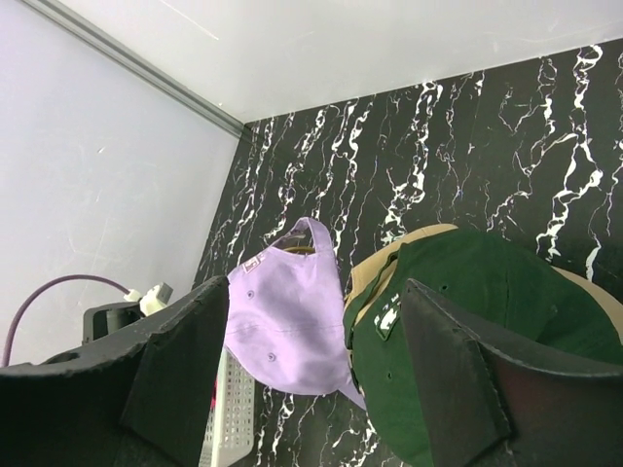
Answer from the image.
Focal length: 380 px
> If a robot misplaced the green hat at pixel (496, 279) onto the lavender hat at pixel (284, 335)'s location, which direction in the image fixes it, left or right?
right
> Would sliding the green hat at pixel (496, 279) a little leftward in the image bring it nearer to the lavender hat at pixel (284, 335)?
yes
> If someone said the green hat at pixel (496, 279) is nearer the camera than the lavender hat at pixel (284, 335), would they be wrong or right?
right
